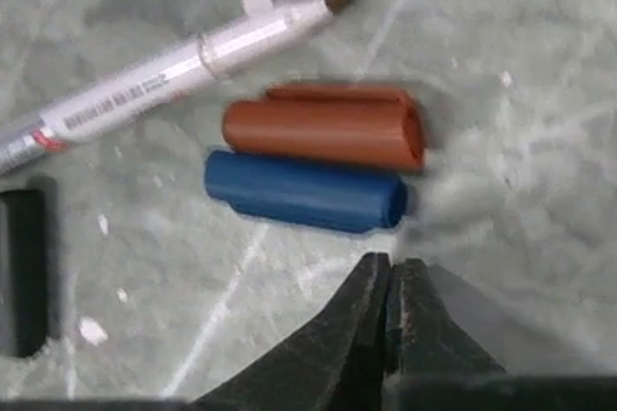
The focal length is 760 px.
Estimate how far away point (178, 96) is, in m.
0.168
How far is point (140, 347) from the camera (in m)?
0.184
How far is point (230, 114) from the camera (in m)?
0.149
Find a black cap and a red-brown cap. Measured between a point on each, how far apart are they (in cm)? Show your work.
Black cap: at (20, 272), depth ≈ 18.6 cm
Red-brown cap: at (326, 131), depth ≈ 14.3 cm
Gap across the image ≈ 8.7 cm
Depth gap = 18.6 − 14.3 = 4.3 cm
Distance = √(gap across the image² + depth gap²) = √(8.7² + 4.3²) = 9.7 cm
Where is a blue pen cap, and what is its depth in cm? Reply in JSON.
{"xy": [304, 192], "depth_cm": 14.7}
